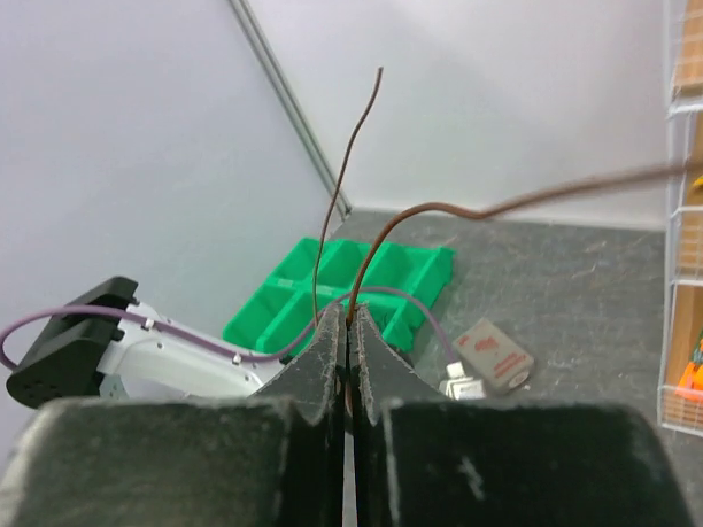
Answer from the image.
delta depth the surface at x=578, y=219 vs the surface at x=670, y=381 (inches)? Digits only.
=> 11.1
What is the distance between the camera and the surface at x=285, y=160 (inches)? Digits only.
=> 43.2
Please tell me the depth of the surface at x=331, y=8 as seen from the camera. I need it in inches. Digits only.
=> 33.0
